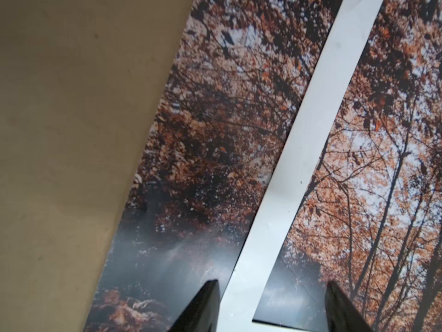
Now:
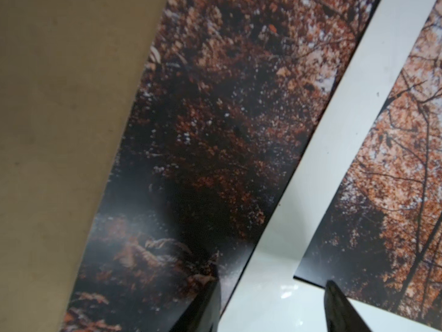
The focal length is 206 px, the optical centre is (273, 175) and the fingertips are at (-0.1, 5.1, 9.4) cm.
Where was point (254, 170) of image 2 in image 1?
[215, 243]
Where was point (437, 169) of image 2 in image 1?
[359, 227]
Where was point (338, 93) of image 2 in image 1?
[271, 185]
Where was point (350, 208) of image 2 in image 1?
[292, 262]
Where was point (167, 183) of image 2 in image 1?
[149, 261]
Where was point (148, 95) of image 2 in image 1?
[133, 204]
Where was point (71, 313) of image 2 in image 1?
out of view
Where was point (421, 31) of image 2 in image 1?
[334, 135]
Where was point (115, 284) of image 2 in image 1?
out of view
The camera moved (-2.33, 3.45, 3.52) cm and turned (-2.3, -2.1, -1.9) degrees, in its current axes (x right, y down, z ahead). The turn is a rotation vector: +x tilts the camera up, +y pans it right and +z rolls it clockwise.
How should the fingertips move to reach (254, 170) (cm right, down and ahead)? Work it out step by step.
Same point in image 1: (215, 243)
Lens distortion: small, but non-square pixels can throw off triangulation
Estimated depth: about 9.1 cm
Right of the camera = (x - centre x) * depth / focal length = (254 - 273) * 9.1 / 206 = -0.8 cm
Down from the camera = (y - centre y) * depth / focal length = (170 - 175) * 9.1 / 206 = -0.2 cm
Offset = (right, down, depth) - fingertips = (-0.8, -0.2, 9.1) - (-0.1, 5.1, 9.4) = (-0.7, -5.3, -0.3) cm
If I closed now, would that point be between the fingertips? no
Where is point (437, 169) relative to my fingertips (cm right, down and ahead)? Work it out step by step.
Same point in image 1: (359, 227)
Lens distortion: small
With the camera's turn undone = (359, 227) rotated by (2.3, 2.1, 1.9) degrees = (365, 222)
Disparity in x = 365 - 437 = -72 px
Pixels from centre = 365 - 273 = 92 px
Depth = (focal length * move right - pixels from centre * move ahead) / disparity = (206 * (-2.33) - 92 * 3.52) / (-72) = (-479.98 - 323.84) / (-72) = -803.82 / (-72) = 11.2 cm
Right of the camera = (x - centre x) * depth / focal length = (437 - 273) * 11.2 / 206 = 8.9 cm
Down from the camera = (y - centre y) * depth / focal length = (169 - 175) * 11.2 / 206 = -0.3 cm
Offset = (right, down, depth) - fingertips = (8.9, -0.3, 11.2) - (-0.1, 5.1, 9.4) = (9.0, -5.4, 1.8) cm
If I closed now, would that point be between the fingertips? no
